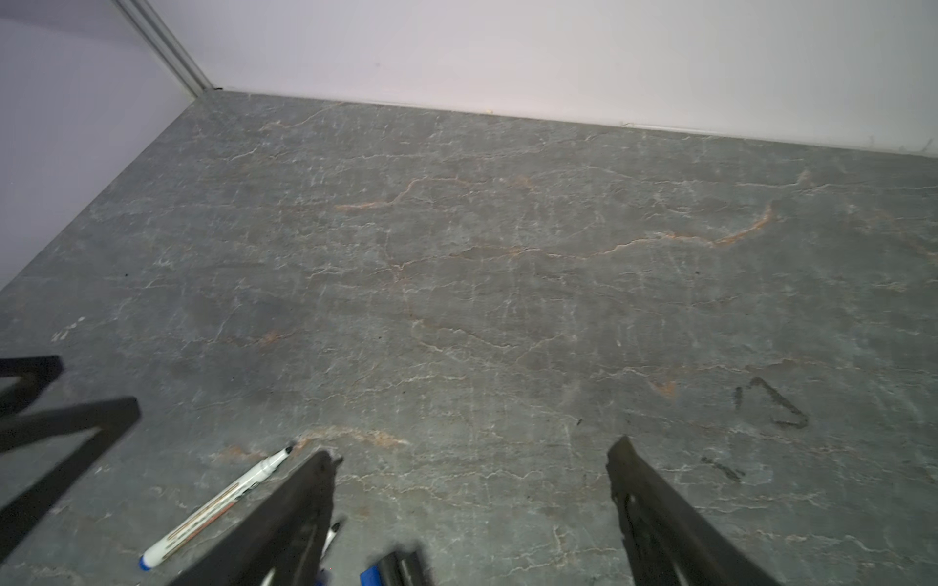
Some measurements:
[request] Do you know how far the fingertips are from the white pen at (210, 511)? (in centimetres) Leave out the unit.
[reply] 30.9
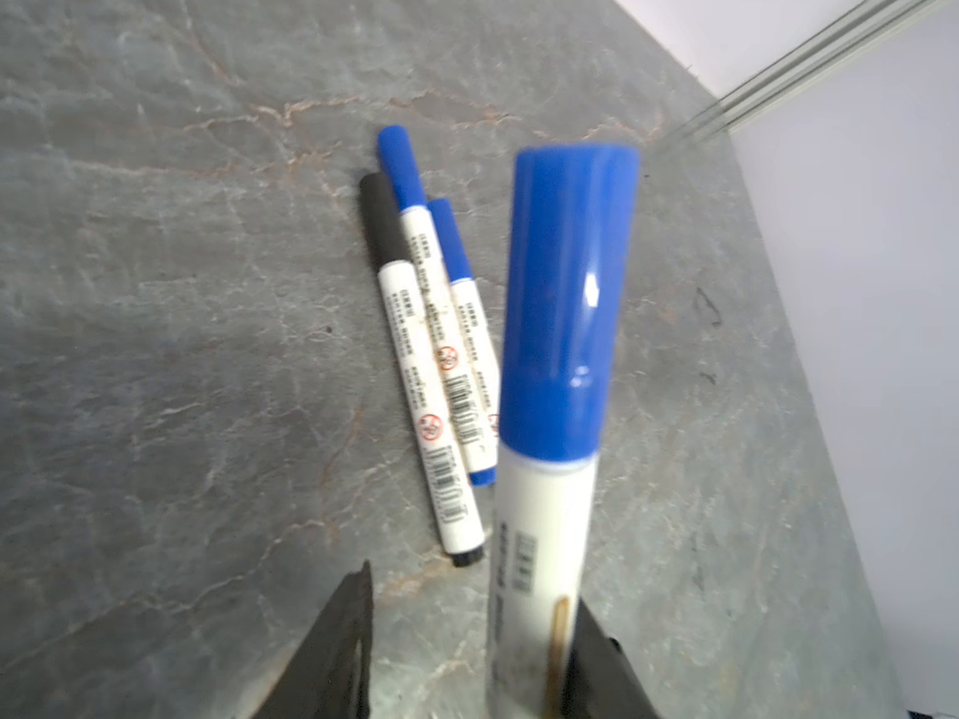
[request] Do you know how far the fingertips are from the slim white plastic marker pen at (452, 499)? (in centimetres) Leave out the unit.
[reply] 5.3
